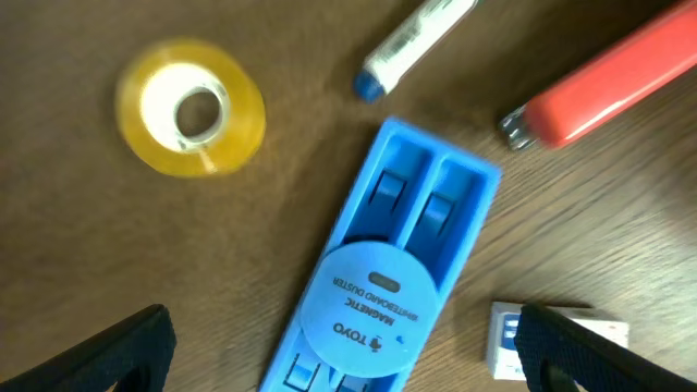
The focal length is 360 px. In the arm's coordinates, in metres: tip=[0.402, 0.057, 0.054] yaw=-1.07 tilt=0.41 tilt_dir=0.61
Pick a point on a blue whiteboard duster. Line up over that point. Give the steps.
Blue whiteboard duster: at (392, 273)
Spot straight below the gripper: (351, 279)
Error right in the picture ≈ 0.015 m
Error up in the picture ≈ 0.003 m
Picture right, in the arm's axes = (cos(yaw), sin(yaw)) = (cos(-1.07), sin(-1.07)) = (0.480, -0.877)
Picture up, in the arm's axes = (-sin(yaw), cos(yaw)) = (0.877, 0.480)
Move = error right × picture right + error up × picture up = 0.015 × (0.480, -0.877) + 0.003 × (0.877, 0.480) = (0.010, -0.012) m
Goal = tip + move = (0.402, 0.057) + (0.010, -0.012) = (0.412, 0.045) m
Length of the move = √(0.010² + (-0.012)²) = 0.016 m
Lined up before moving (within 0.02 m)? 0.016 < 0.02, so yes
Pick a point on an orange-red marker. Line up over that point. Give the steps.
Orange-red marker: at (610, 81)
Spot straight below the gripper: (351, 279)
Error right in the picture ≈ 0.086 m
Error up in the picture ≈ 0.072 m
Picture right, in the arm's axes = (cos(yaw), sin(yaw)) = (cos(-1.07), sin(-1.07)) = (0.480, -0.877)
Picture up, in the arm's axes = (-sin(yaw), cos(yaw)) = (0.877, 0.480)
Move = error right × picture right + error up × picture up = 0.086 × (0.480, -0.877) + 0.072 × (0.877, 0.480) = (0.104, -0.041) m
Goal = tip + move = (0.402, 0.057) + (0.104, -0.041) = (0.506, 0.016) m
Length of the move = √(0.104² + (-0.041)²) = 0.112 m
Lined up before moving (within 0.02 m)? 0.112 ≥ 0.02, so no
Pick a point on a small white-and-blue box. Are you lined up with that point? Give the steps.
Small white-and-blue box: at (506, 357)
Spot straight below the gripper: (351, 279)
Error right in the picture ≈ 0.065 m
Error up in the picture ≈ -0.036 m
Picture right, in the arm's axes = (cos(yaw), sin(yaw)) = (cos(-1.07), sin(-1.07)) = (0.480, -0.877)
Picture up, in the arm's axes = (-sin(yaw), cos(yaw)) = (0.877, 0.480)
Move = error right × picture right + error up × picture up = 0.065 × (0.480, -0.877) + (-0.036) × (0.877, 0.480) = (0.000, -0.074) m
Goal = tip + move = (0.402, 0.057) + (0.000, -0.074) = (0.402, -0.017) m
Length of the move = √(0.000² + (-0.074)²) = 0.074 m
Lined up (within 0.02 m)? 0.074 ≥ 0.02, so no
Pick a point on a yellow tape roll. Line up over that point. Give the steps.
Yellow tape roll: at (191, 109)
Spot straight below the gripper: (351, 279)
Error right in the picture ≈ -0.075 m
Error up in the picture ≈ 0.069 m
Picture right, in the arm's axes = (cos(yaw), sin(yaw)) = (cos(-1.07), sin(-1.07)) = (0.480, -0.877)
Picture up, in the arm's axes = (-sin(yaw), cos(yaw)) = (0.877, 0.480)
Move = error right × picture right + error up × picture up = -0.075 × (0.480, -0.877) + 0.069 × (0.877, 0.480) = (0.025, 0.099) m
Goal = tip + move = (0.402, 0.057) + (0.025, 0.099) = (0.427, 0.156) m
Length of the move = √(0.025² + 0.099²) = 0.102 m
Lined up before moving (within 0.02 m)? 0.102 ≥ 0.02, so no
